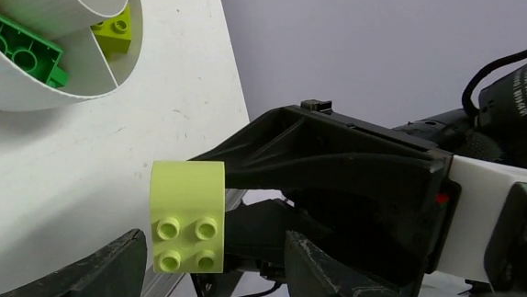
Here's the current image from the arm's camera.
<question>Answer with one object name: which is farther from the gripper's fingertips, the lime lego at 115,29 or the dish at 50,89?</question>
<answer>lime lego</answer>
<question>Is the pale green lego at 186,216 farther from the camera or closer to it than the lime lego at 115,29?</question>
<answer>closer</answer>
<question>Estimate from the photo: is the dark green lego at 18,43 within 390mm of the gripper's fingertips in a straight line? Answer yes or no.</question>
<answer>yes</answer>
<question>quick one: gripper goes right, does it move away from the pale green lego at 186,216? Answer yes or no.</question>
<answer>yes</answer>
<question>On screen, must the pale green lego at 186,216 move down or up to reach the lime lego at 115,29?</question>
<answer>up</answer>
